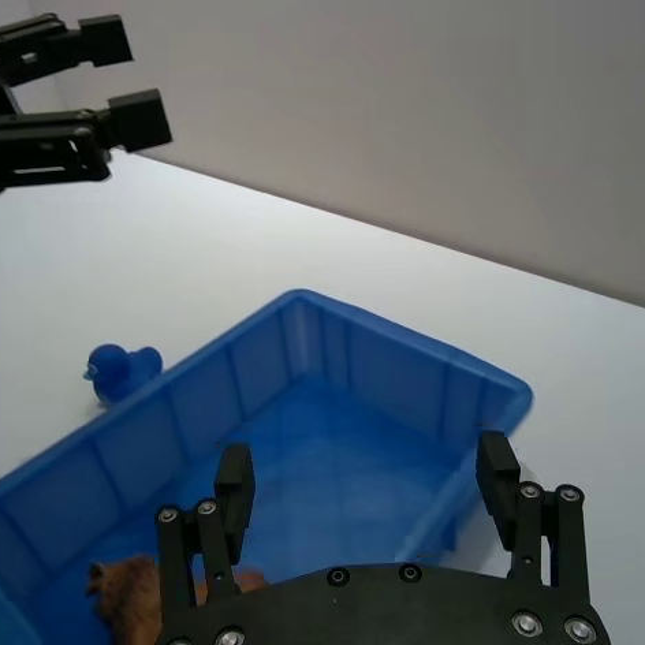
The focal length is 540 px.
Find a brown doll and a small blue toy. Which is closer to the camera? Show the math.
Brown doll: at (123, 599), depth: about 23.8 cm
Small blue toy: at (120, 368), depth: about 37.3 cm
Compare the depths: 23.8 < 37.3
Closer: brown doll
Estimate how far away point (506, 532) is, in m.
0.147
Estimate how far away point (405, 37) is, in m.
0.483
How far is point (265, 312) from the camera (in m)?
0.355
